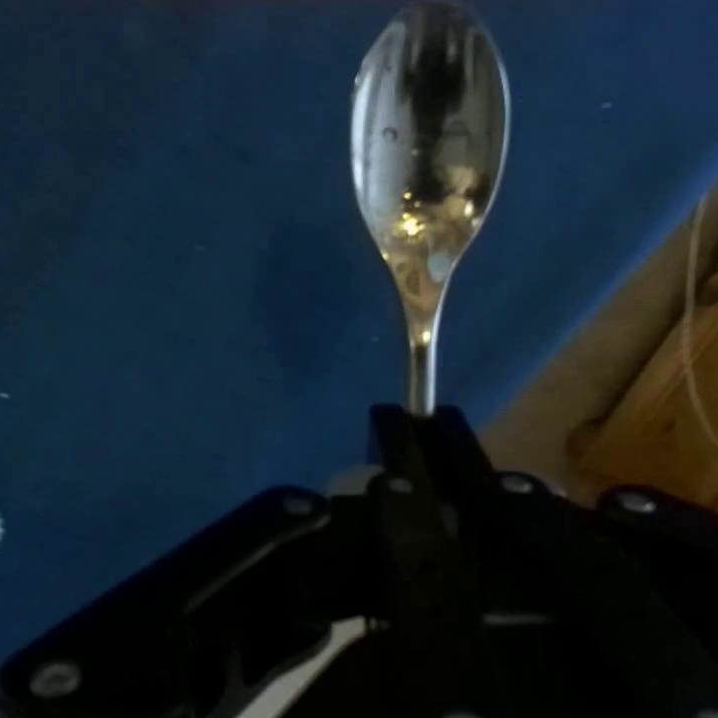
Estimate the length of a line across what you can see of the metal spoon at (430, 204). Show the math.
Physical span ≈ 3.0 cm
Opposite edges: (357, 204), (492, 204)
Apparent span = 492 - 357 = 135 px
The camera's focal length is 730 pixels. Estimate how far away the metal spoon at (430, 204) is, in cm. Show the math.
Depth = focal length · physical span / apparent span = 730 · 3.0 / 135 = 16.2 cm
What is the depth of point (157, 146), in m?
0.238
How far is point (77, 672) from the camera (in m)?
0.085
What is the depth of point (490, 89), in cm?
15.7
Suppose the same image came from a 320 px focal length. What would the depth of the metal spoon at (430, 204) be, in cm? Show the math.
Depth = focal length · physical span / apparent span = 320 · 3.0 / 135 = 7.1 cm
